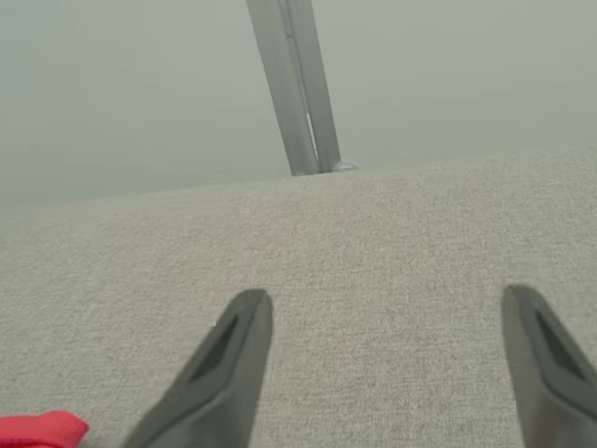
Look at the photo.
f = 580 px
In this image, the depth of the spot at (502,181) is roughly 37.8 cm.
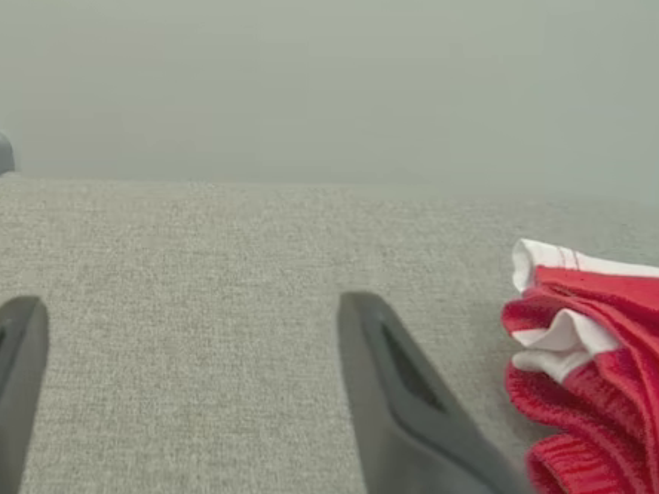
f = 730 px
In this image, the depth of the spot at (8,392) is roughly 8.4 cm.
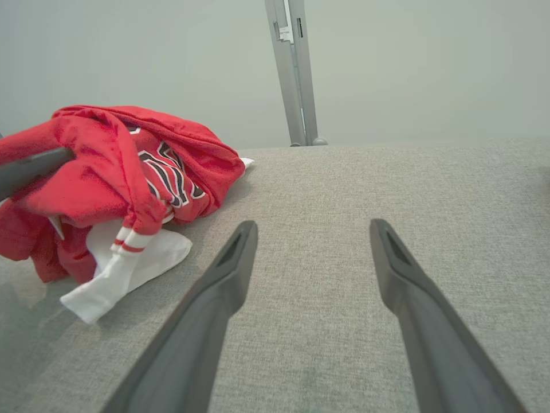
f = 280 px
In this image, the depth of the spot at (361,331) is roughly 16.3 cm.
